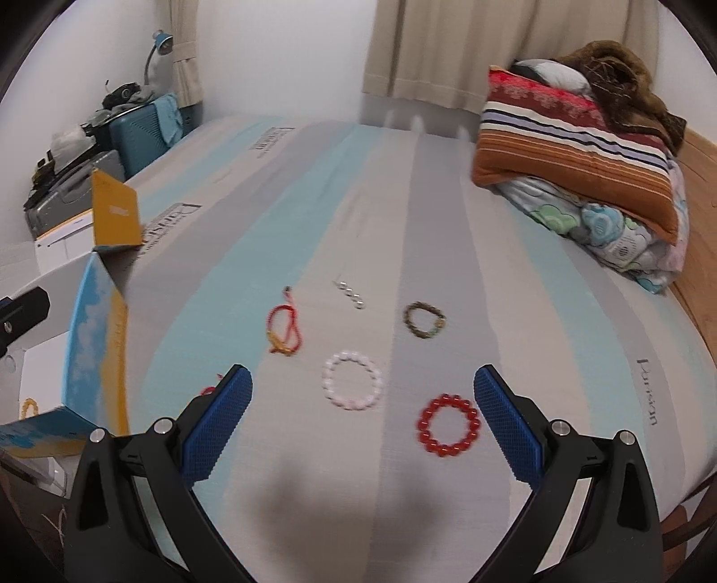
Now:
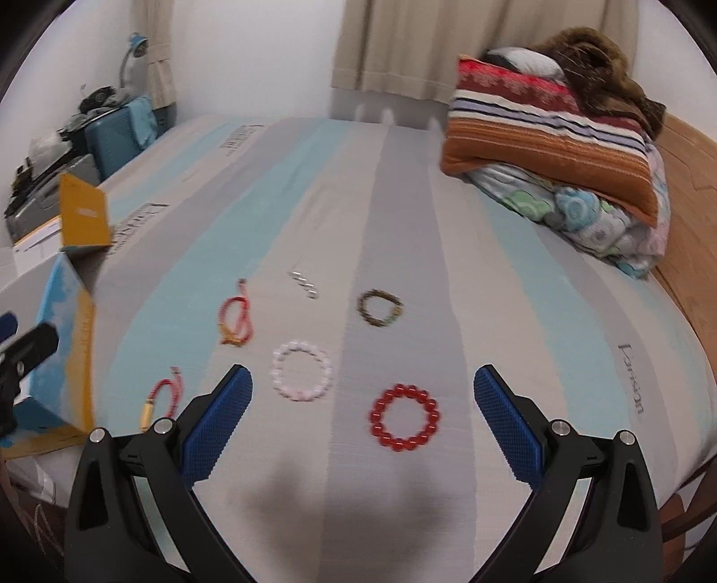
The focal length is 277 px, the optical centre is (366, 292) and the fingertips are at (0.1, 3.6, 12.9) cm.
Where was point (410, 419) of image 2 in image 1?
[454, 427]
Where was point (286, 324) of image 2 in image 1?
[335, 333]
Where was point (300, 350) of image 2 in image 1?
[350, 360]
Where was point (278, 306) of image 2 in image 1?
[326, 316]
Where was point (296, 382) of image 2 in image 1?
[349, 392]
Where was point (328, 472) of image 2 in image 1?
[380, 477]
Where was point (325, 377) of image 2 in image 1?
[376, 387]
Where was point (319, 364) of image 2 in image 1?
[370, 374]
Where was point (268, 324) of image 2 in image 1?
[317, 333]
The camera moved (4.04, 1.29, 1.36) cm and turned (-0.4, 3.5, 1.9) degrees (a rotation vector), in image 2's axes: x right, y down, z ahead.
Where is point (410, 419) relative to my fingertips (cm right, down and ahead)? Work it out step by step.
Match in image 1: (454, 427)
Lens distortion: too large to triangulate
Depth ≈ 26.6 cm
Right of the camera ≈ 4.6 cm
Down from the camera ≈ 13.2 cm
From the fingertips = (right, down, depth) - fingertips = (4.6, 13.2, 26.6) - (0.1, 3.6, 12.9) = (4.5, 9.6, 13.7) cm
Would the fingertips close on that exact spot? no
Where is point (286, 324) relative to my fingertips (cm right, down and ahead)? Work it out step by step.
Match in image 1: (335, 333)
Lens distortion: too large to triangulate
Depth ≈ 32.8 cm
Right of the camera ≈ -9.8 cm
Down from the camera ≈ 3.8 cm
From the fingertips = (right, down, depth) - fingertips = (-9.8, 3.8, 32.8) - (0.1, 3.6, 12.9) = (-9.9, 0.2, 19.9) cm
Would the fingertips close on that exact spot? no
